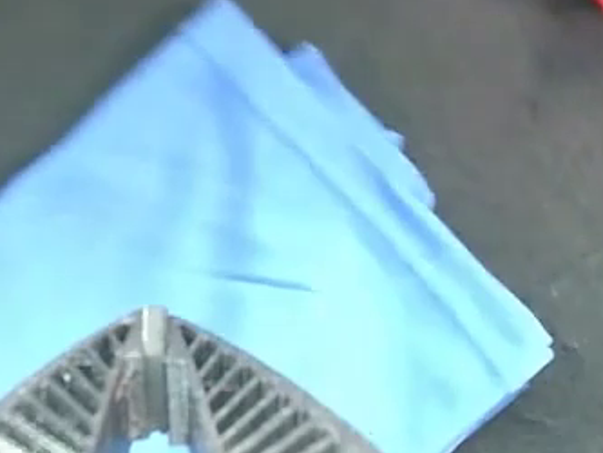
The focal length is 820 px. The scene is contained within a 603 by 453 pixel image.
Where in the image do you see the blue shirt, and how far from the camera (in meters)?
[220,269], 0.273 meters

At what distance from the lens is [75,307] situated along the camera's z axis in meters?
0.272

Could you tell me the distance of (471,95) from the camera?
29.1 cm

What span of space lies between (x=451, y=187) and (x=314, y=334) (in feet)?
0.228

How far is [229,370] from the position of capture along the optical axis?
0.117m

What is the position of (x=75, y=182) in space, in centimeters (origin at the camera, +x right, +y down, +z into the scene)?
(-7.8, -1.5, 27.9)

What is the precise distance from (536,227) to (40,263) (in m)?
0.168

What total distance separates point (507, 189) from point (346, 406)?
0.301 feet

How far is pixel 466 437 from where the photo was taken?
0.273 m

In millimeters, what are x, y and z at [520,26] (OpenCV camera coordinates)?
(76, -70, 295)

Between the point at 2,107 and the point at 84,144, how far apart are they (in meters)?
0.034

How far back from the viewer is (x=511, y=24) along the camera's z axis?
29.5cm

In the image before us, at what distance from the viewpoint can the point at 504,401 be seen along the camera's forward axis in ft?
0.881

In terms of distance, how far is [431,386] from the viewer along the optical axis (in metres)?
0.267

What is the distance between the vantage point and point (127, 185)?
278 mm
